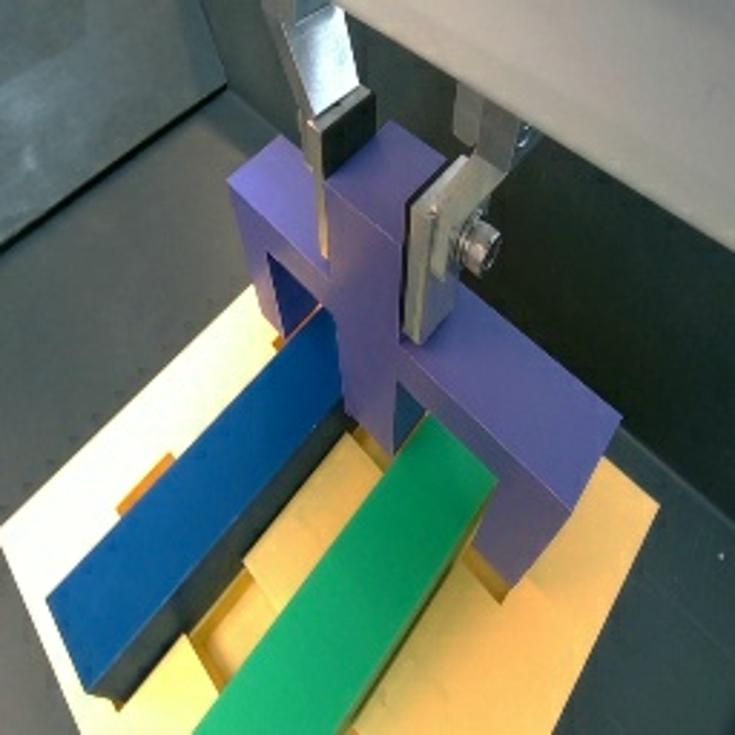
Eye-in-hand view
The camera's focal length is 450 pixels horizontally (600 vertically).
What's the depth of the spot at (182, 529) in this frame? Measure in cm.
18.9 cm, roughly.
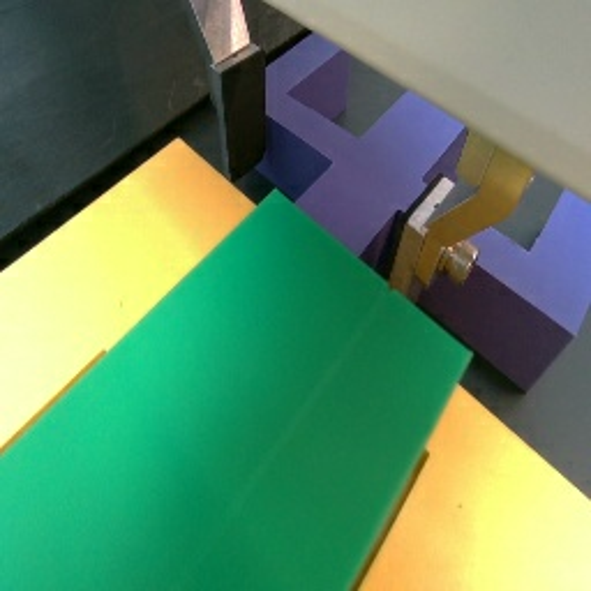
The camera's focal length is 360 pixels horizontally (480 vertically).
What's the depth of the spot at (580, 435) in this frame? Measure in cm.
12.3 cm, roughly.
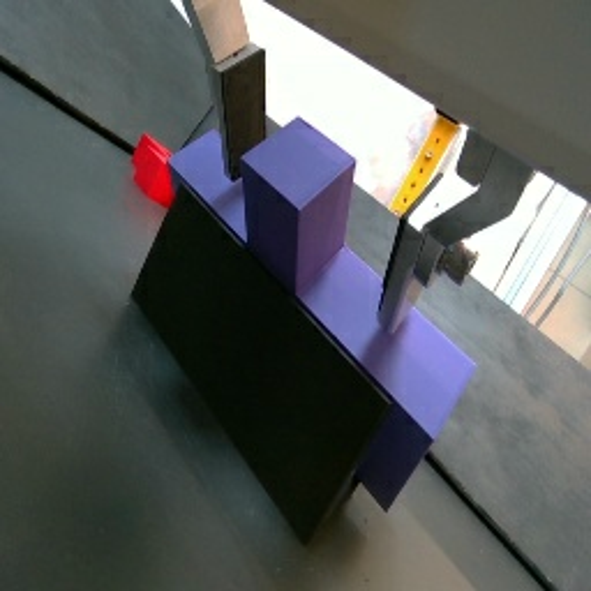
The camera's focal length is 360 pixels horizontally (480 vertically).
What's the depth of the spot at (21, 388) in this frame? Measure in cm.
9.6 cm, roughly.
